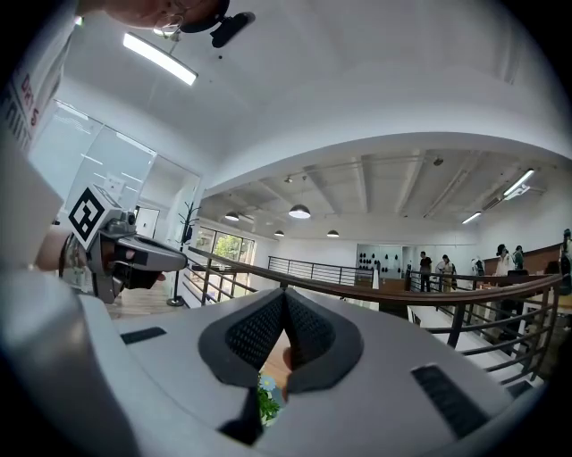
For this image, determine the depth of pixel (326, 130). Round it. About 4 feet.
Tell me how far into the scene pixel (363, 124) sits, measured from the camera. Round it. About 3 feet.
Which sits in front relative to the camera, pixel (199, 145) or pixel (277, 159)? Pixel (277, 159).
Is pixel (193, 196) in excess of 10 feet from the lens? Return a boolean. False
